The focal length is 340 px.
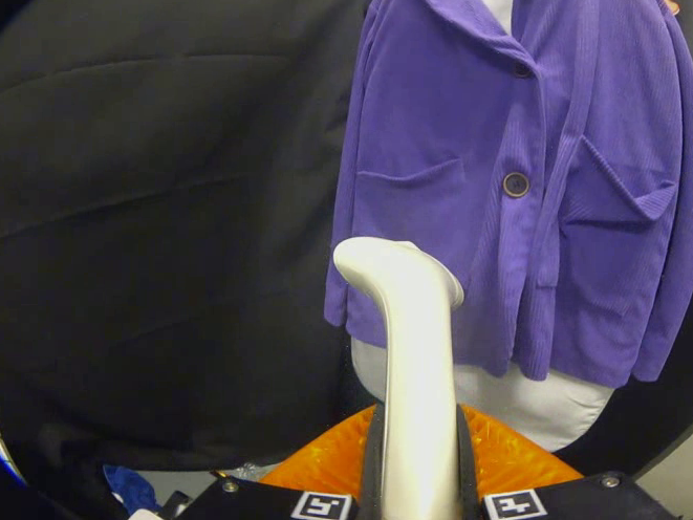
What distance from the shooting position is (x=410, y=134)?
0.330 m

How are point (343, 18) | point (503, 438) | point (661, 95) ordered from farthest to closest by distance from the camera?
point (343, 18) → point (661, 95) → point (503, 438)

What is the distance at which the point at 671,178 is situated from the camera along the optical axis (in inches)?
6.90

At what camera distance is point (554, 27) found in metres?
0.201

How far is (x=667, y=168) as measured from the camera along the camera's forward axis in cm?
17.6

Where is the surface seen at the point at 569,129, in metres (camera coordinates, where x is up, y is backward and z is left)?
(0.122, -0.211, -0.170)

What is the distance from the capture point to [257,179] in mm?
849

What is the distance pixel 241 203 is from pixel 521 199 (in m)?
0.734

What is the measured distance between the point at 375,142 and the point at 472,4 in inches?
8.23

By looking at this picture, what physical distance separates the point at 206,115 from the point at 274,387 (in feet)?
2.976

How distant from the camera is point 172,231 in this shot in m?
0.753

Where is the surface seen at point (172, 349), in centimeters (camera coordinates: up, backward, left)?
(-26.9, -82.2, 48.6)

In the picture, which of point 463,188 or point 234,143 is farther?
point 234,143

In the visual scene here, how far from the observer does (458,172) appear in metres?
0.303

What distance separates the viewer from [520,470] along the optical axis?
0.077 meters

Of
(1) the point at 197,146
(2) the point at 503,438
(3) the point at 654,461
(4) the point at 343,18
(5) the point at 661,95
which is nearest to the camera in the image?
(2) the point at 503,438

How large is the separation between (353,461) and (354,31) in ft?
3.904

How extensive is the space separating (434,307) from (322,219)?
0.867m

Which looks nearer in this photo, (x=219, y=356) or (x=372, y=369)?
(x=372, y=369)

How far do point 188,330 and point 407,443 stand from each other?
34.53 inches

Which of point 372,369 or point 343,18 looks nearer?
point 372,369

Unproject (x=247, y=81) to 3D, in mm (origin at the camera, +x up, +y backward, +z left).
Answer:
(505, -733, 274)

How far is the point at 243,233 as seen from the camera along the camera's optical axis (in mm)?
869
